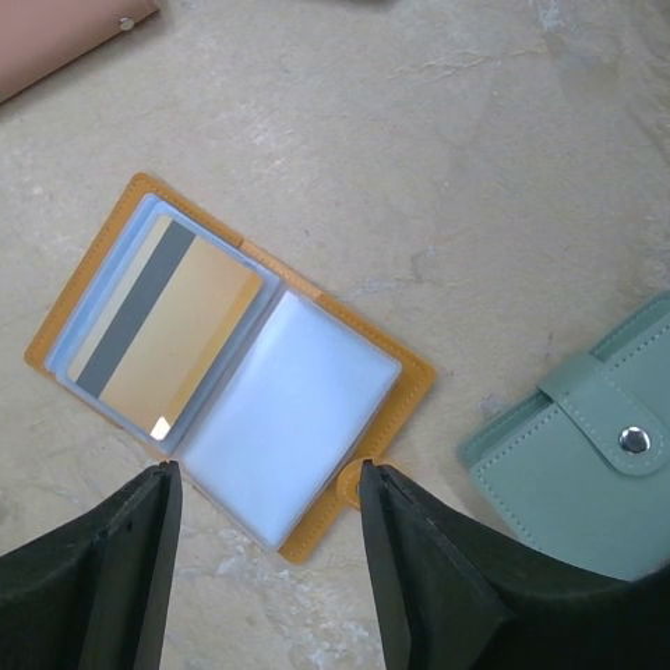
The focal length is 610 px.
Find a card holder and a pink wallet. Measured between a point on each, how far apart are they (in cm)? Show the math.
Card holder: at (261, 390), depth ~ 25.8 cm
Pink wallet: at (3, 42), depth ~ 26.9 cm
Difference across the image ~ 19.3 cm
Depth difference = 26.9 - 25.8 = 1.1 cm
Distance = sqrt(difference across the image**2 + depth difference**2) = sqrt(19.3**2 + 1.1**2) = 19.3 cm
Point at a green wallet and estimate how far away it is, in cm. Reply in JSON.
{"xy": [669, 422], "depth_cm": 20.9}
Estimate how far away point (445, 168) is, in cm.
25.1
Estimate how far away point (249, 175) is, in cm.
26.8
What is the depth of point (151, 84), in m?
0.276
